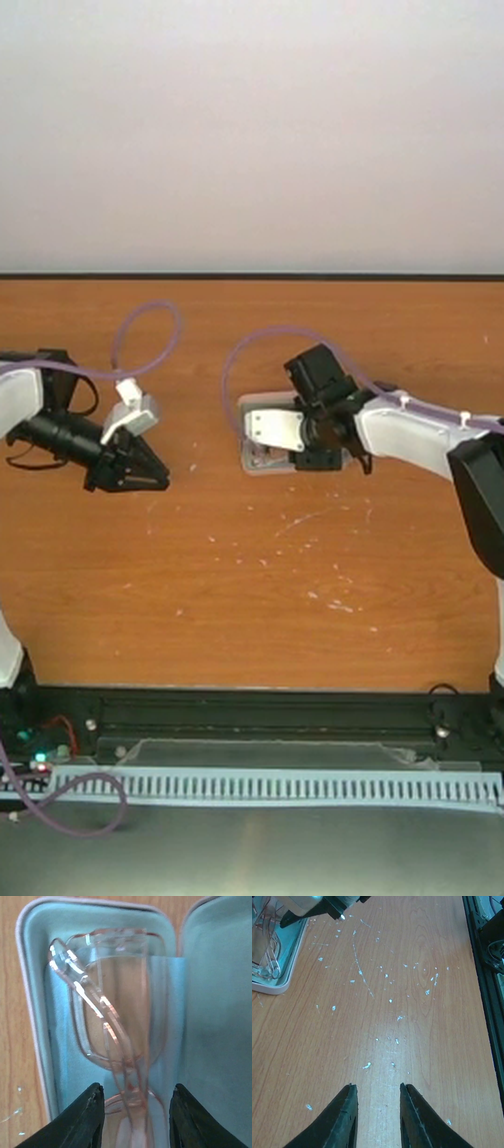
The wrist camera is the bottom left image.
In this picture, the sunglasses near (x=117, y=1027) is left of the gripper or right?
Left
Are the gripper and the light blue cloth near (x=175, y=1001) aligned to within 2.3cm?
No
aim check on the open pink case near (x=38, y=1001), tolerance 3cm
No
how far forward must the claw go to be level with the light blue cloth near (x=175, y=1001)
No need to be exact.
2cm
